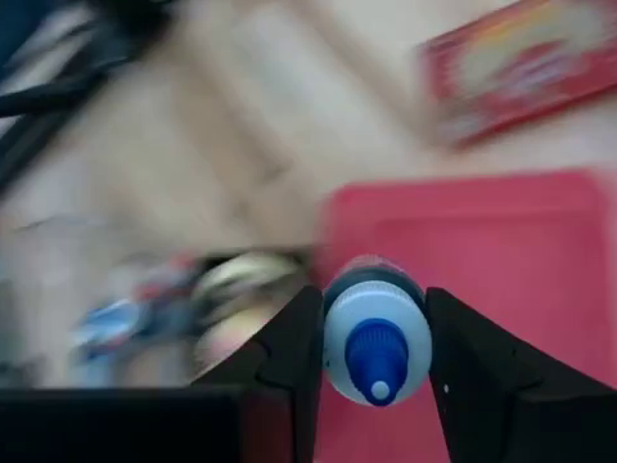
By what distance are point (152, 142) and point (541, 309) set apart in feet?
1.448

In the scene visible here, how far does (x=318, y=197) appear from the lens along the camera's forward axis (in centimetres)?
38.8

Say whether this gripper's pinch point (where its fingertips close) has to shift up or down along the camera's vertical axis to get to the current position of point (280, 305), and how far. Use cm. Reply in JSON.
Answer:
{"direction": "down", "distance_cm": 3.9}

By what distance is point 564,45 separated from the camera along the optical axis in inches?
12.01

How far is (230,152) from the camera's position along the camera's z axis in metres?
0.447

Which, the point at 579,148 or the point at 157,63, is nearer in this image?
the point at 579,148

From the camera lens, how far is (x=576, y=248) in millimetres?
286

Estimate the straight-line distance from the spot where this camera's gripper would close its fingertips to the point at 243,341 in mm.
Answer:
219

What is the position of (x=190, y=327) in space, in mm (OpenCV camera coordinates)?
(-103, 84, 374)

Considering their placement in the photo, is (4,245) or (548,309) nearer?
(548,309)

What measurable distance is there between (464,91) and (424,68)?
0.049m

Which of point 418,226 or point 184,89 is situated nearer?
point 418,226

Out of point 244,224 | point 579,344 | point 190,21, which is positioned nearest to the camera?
point 579,344

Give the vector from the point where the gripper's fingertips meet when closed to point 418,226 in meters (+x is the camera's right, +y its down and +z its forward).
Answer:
(0.074, -0.023, 0.233)

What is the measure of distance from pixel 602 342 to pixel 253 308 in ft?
0.818

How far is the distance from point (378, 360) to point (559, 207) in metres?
0.276

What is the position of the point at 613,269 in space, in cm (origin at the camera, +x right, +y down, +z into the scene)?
(21.2, 2.6, 27.4)

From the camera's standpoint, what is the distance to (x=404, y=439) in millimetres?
310

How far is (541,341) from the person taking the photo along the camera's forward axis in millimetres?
284

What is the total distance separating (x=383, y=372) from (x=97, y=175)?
539 millimetres

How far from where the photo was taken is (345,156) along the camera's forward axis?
38.4cm

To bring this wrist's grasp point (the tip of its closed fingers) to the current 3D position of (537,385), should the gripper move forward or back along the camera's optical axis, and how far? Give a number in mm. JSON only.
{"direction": "back", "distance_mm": 50}

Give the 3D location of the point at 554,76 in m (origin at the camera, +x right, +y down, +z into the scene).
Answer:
(0.187, -0.118, 0.303)

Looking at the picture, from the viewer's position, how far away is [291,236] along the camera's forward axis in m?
0.391

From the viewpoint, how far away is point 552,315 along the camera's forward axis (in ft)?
0.934

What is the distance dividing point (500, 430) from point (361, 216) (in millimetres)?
296

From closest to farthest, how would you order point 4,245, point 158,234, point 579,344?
point 579,344 → point 158,234 → point 4,245
